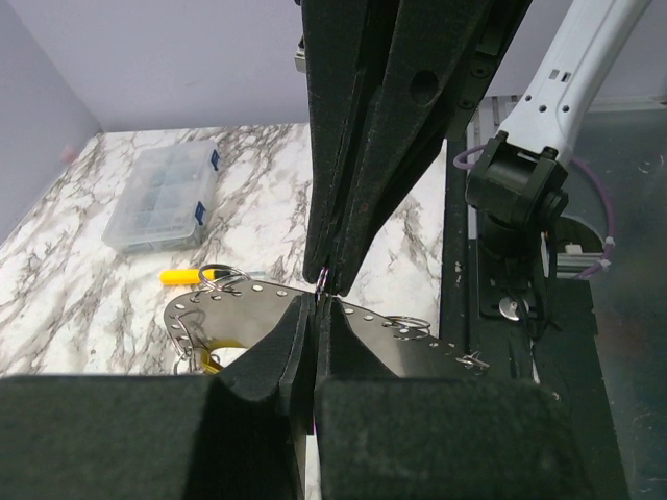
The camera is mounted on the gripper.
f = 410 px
What depth does the camera see the surface at (222, 79) at? I need it in inches. Leave out the unit.

28.7

I'd like the distance from the camera to the surface at (364, 106). I need it in inches. Leave out the unit.

4.8

What's the range from the camera to the surface at (363, 191)? I need it in inches. Leave out the unit.

5.2

What is the Euclidean distance between the surface at (404, 266) and the surface at (363, 191)? I need it in inches. Leave out the unit.

14.9

What's the camera's distance to the surface at (632, 440)? I need it in inches. Leave out the unit.

13.7

Is the surface at (76, 122) further back in the scene than the surface at (404, 266)?

yes

From the camera, how far is the surface at (113, 278)? I need it in inches. Leave out the unit.

22.7

